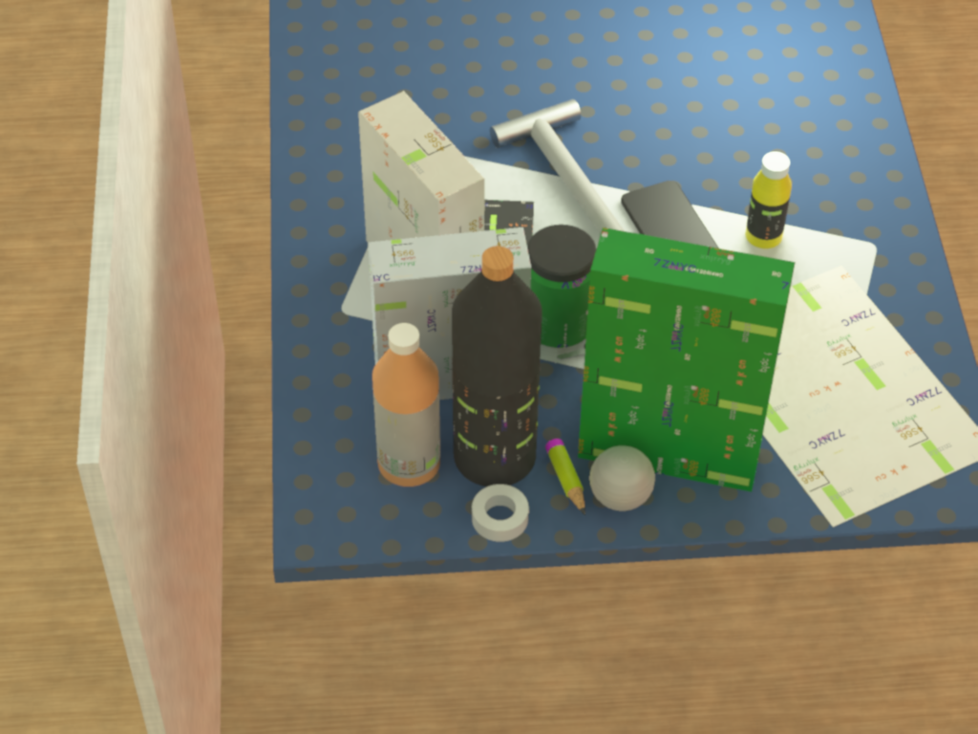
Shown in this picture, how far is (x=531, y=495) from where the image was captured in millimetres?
2087

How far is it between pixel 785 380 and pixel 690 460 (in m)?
0.18

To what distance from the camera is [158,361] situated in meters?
2.37

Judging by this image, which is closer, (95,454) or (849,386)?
(95,454)

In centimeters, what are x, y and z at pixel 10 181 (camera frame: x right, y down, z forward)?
(-86.4, -33.5, 360.6)

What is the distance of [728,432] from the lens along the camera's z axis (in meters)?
2.02

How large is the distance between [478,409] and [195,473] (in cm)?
85.8

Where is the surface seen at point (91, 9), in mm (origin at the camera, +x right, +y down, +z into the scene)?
(-775, -697, 3897)

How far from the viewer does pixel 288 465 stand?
2.11m

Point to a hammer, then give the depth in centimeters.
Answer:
(558, 155), 236.4 centimeters

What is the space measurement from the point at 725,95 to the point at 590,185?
0.25 meters

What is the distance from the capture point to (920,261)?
7.532 feet

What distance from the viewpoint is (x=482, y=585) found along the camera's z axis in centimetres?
307.5

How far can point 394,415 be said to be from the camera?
2.00 meters

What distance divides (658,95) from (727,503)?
61.2 centimetres

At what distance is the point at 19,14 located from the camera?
3.89 m

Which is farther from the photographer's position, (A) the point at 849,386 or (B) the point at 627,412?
(A) the point at 849,386
